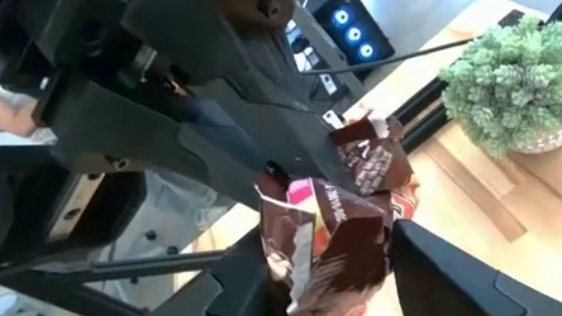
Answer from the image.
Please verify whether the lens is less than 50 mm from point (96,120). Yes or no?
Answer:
No.
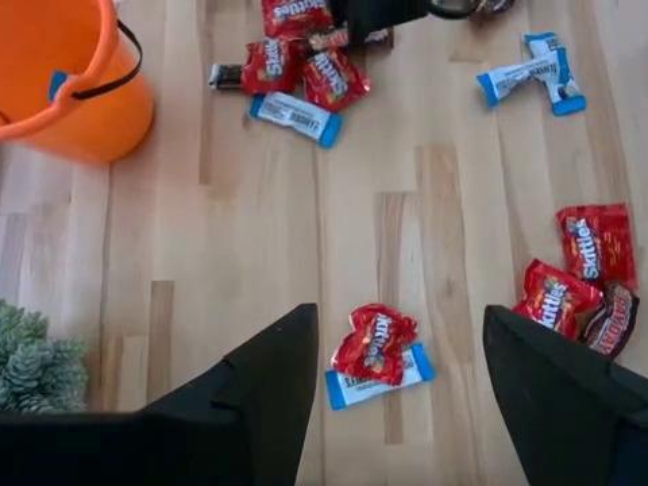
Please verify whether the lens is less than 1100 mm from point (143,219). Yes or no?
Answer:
Yes.
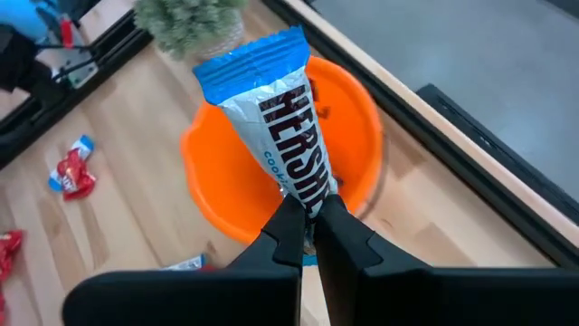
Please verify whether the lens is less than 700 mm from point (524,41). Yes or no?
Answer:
No.
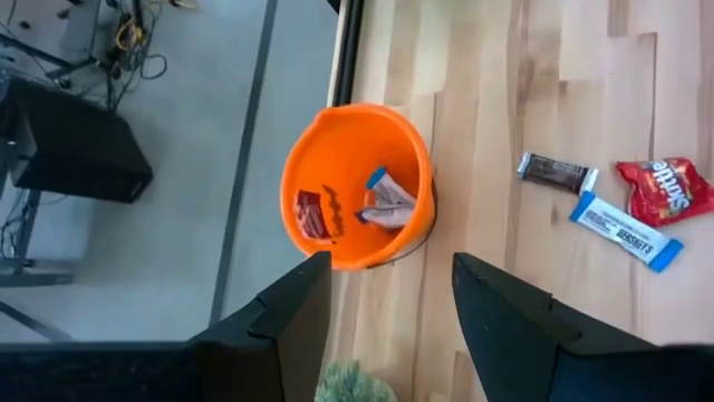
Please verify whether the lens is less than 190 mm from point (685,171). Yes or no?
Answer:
No.
